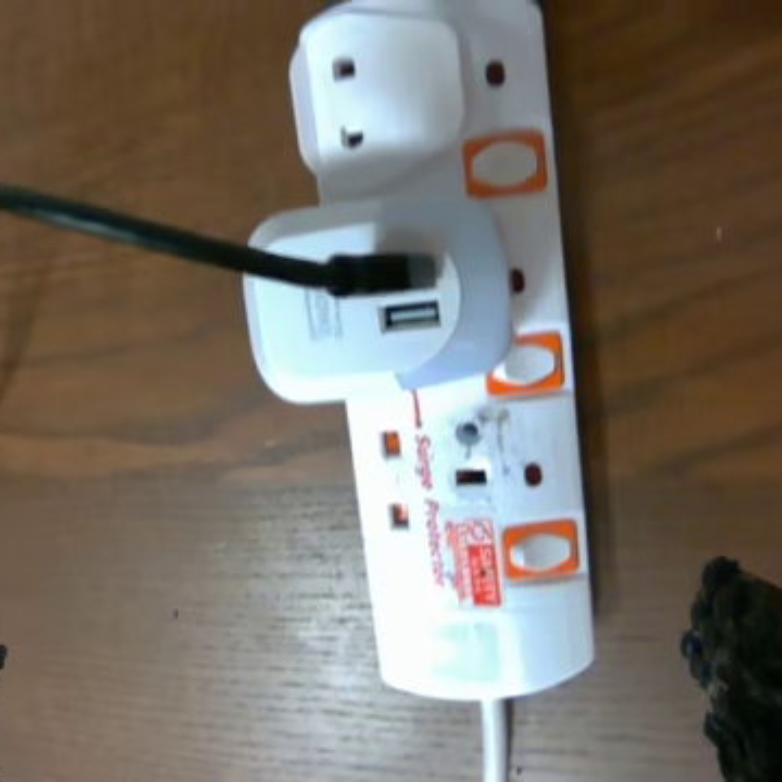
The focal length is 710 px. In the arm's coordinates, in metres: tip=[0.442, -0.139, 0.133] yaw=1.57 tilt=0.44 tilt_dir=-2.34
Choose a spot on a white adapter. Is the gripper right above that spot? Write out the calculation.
White adapter: at (415, 72)
Where the gripper would land: (439, 462)
Gap right in the picture ≈ -0.008 m
Gap up in the picture ≈ 0.106 m
Picture right, in the arm's axes = (cos(yaw), sin(yaw)) = (cos(1.57), sin(1.57)) = (0.001, 1.000)
Picture up, in the arm's axes = (-sin(yaw), cos(yaw)) = (-1.000, 0.001)
Move = gap right × picture right + gap up × picture up = -0.008 × (0.001, 1.000) + 0.106 × (-1.000, 0.001) = (-0.106, -0.008) m
Goal = tip + move = (0.442, -0.139) + (-0.106, -0.008) = (0.336, -0.147) m
Distance to move = √((-0.106)² + (-0.008)²) = 0.106 m
Lined up (within 0.02 m)? 0.106 ≥ 0.02, so no
